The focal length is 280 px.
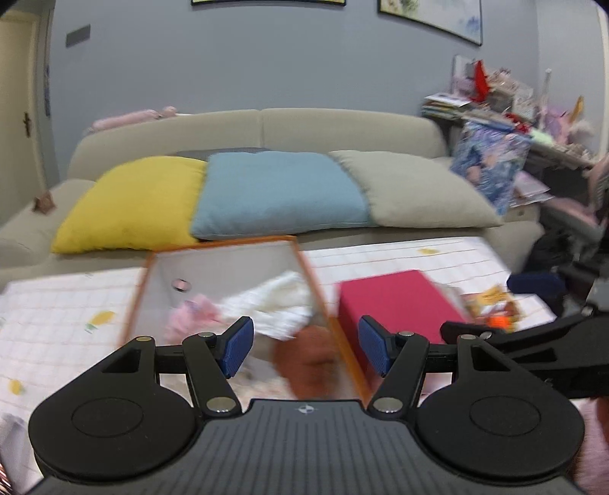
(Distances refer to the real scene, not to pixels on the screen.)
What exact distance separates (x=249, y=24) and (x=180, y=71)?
0.414m

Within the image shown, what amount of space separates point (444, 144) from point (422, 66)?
1.619ft

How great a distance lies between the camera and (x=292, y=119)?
1.189m

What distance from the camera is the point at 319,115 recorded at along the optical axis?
1.217 meters

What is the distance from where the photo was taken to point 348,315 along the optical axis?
28.5cm

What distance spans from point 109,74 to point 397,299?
1.626m

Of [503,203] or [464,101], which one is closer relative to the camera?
[503,203]

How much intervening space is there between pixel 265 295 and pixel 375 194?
1.545 feet

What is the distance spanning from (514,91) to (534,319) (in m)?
1.665

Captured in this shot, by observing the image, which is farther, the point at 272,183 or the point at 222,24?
the point at 222,24

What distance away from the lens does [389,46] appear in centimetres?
120.1

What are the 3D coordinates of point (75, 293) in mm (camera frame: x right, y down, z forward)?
(-471, 78, 435)

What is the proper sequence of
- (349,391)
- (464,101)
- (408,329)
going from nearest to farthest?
1. (349,391)
2. (408,329)
3. (464,101)

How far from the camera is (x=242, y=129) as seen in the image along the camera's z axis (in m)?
1.147

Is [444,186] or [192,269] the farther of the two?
[444,186]

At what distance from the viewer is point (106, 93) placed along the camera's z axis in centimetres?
102.1

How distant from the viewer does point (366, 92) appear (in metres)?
1.326

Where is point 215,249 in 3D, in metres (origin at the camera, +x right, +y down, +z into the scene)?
(-0.132, -0.007, 0.397)

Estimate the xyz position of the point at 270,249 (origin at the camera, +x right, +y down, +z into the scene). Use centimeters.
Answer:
(-5.3, -0.7, 41.8)

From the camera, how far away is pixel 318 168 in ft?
2.491

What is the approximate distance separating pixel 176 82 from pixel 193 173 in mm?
794

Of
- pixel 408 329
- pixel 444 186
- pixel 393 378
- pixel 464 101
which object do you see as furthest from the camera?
pixel 464 101

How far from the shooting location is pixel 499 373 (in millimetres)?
62
